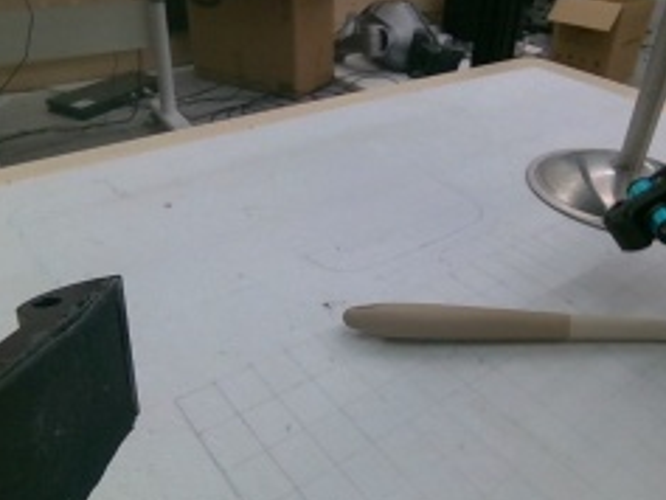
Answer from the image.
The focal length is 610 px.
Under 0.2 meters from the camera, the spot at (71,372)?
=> Yes
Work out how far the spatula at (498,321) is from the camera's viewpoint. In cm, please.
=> 31 centimeters
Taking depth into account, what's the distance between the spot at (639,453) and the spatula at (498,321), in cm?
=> 9 centimeters
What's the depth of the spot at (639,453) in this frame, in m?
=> 0.26 meters
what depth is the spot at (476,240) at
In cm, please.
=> 40 centimeters
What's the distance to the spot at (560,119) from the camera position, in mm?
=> 598 millimeters
